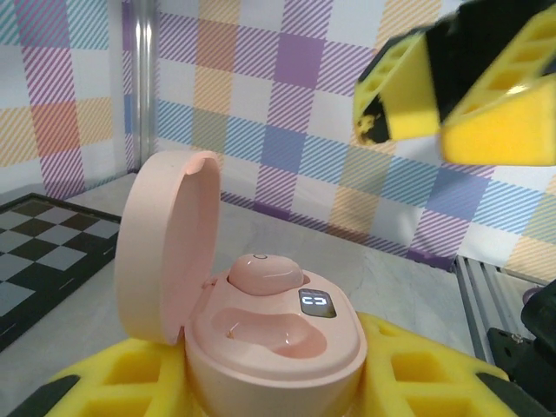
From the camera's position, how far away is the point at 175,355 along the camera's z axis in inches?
2.56

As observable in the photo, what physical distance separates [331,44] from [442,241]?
439mm

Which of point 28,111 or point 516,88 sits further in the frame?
point 28,111

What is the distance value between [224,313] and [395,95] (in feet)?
0.490

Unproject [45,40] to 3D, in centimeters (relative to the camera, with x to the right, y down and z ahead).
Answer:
(-36.5, -27.2, 54.2)

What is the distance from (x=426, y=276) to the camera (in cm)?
59.1

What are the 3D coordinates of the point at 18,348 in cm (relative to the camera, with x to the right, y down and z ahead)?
(-26.0, 14.2, 34.5)

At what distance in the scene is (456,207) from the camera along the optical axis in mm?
649

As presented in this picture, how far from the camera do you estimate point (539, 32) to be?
12.4cm

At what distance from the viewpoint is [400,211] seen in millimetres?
688

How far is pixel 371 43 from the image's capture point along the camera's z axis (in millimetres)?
599

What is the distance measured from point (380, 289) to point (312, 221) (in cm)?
26.0

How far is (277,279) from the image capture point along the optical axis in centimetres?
9.1

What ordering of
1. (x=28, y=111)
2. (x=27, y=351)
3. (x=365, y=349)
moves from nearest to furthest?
(x=365, y=349) < (x=27, y=351) < (x=28, y=111)

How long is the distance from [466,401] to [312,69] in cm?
66.5

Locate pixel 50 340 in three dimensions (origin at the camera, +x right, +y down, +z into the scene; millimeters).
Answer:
(-236, 140, 359)

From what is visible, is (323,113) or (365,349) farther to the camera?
(323,113)

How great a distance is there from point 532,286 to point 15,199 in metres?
0.918

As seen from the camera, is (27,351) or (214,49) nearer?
(27,351)

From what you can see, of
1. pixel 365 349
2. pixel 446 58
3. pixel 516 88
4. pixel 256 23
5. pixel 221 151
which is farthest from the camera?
pixel 221 151

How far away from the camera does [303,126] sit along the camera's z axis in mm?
693

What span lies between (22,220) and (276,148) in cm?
46.4

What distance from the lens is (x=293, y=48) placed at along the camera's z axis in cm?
64.5
